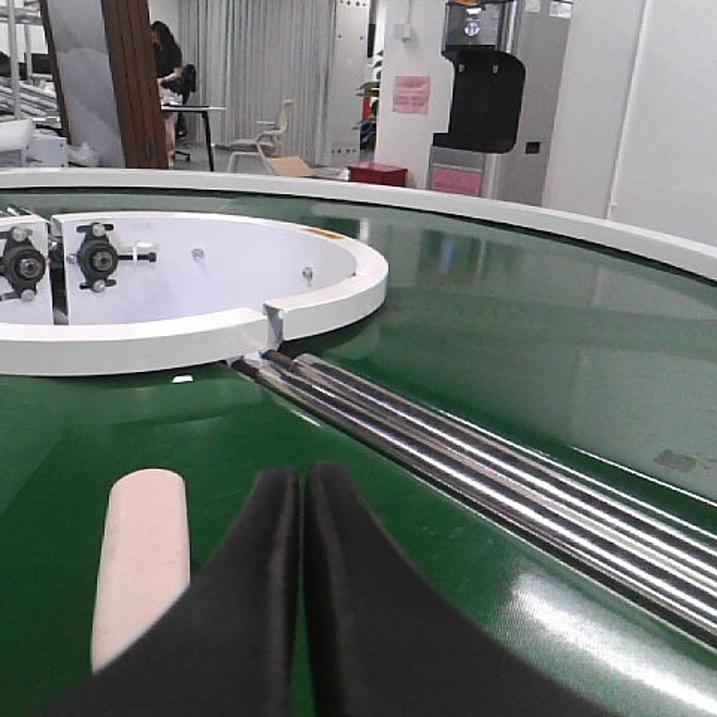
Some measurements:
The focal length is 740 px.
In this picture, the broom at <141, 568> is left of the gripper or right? left
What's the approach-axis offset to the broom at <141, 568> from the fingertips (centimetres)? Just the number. 15.5
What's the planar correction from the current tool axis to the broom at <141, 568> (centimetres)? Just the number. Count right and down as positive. [-6.5, 13.5]
